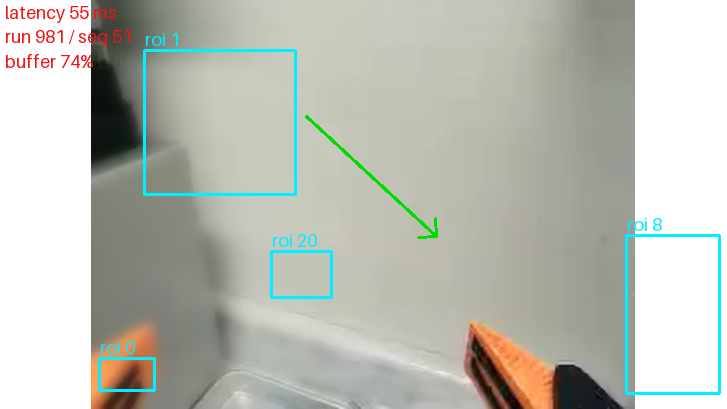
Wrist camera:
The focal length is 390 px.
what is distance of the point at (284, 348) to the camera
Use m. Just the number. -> 0.467
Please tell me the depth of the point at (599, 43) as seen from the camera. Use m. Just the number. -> 0.296
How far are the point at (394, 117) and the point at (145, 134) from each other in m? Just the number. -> 0.302
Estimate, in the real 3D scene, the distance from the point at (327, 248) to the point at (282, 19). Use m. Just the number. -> 0.226
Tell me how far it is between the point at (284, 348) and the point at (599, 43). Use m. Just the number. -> 0.420
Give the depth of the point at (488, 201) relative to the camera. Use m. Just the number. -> 0.357
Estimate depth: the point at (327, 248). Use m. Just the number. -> 0.429
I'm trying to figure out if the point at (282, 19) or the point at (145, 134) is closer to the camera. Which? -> point at (282, 19)
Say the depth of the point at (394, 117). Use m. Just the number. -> 0.355
